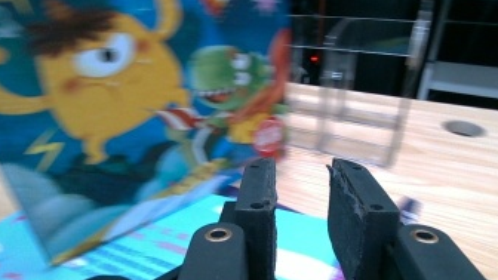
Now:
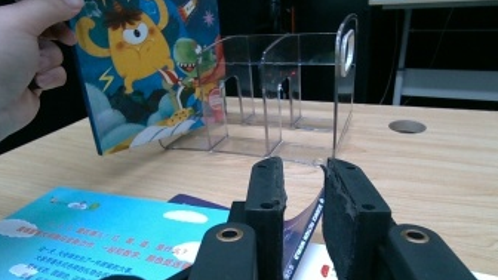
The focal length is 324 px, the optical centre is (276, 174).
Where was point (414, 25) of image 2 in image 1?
[451, 16]
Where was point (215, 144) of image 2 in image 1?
hidden
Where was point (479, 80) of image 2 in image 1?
out of view
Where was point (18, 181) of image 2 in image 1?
hidden
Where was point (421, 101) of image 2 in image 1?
[448, 97]
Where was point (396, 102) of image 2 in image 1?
[423, 96]
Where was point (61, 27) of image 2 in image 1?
out of view
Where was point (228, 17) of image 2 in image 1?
out of view
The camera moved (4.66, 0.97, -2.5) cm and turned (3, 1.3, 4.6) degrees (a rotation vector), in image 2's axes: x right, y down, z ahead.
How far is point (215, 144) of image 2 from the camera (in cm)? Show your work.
Match in image 1: hidden, so can't triangulate
Estimated depth ≈ 42.6 cm
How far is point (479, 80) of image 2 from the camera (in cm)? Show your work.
Match in image 1: out of view, so can't triangulate
Estimated depth ≈ 163.0 cm
